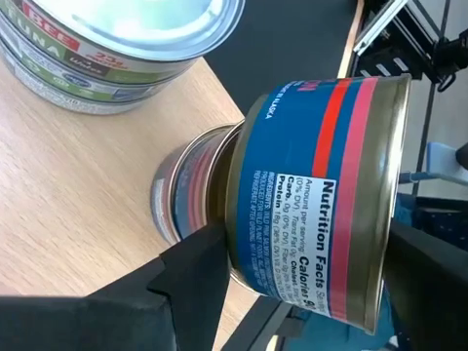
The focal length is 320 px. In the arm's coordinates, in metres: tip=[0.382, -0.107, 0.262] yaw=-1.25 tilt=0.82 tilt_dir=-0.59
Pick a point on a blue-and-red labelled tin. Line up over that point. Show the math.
Blue-and-red labelled tin: pixel (323, 199)
Going straight down, the gripper lands at: (167, 225)
Error right in the image ≈ -0.013 m, ignoring height (the point only appears right of the landing spot because of the viewpoint)
Error up in the image ≈ 0.011 m
Image right, in the arm's axes = (cos(yaw), sin(yaw)) = (cos(-1.25), sin(-1.25)) = (0.315, -0.949)
Image up, in the arm's axes = (-sin(yaw), cos(yaw)) = (0.949, 0.315)
Move = error right × image right + error up × image up = -0.013 × (0.315, -0.949) + 0.011 × (0.949, 0.315) = (0.006, 0.016) m
New position = tip + move = (0.382, -0.107) + (0.006, 0.016) = (0.388, -0.091) m
Length of the move = √(0.006² + 0.016²) = 0.017 m
Lined up already (within 0.02 m)? 0.017 < 0.02, so yes
